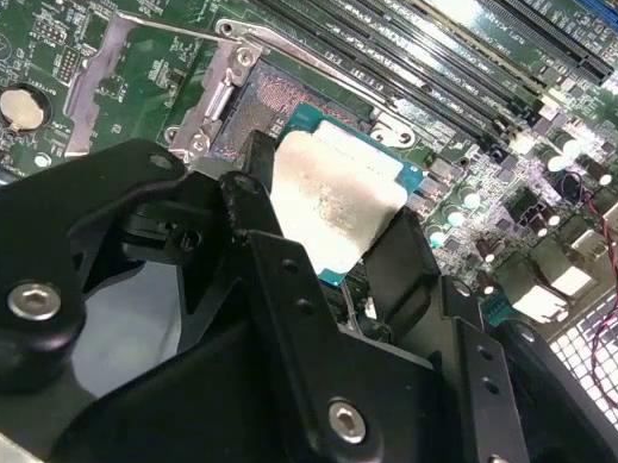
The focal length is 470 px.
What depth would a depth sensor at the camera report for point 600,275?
23.3 centimetres
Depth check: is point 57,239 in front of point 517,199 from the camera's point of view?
yep
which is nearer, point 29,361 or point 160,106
point 29,361
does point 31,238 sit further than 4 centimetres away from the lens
yep
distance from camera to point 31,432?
5.5 centimetres
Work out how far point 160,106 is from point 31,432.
18.5 centimetres
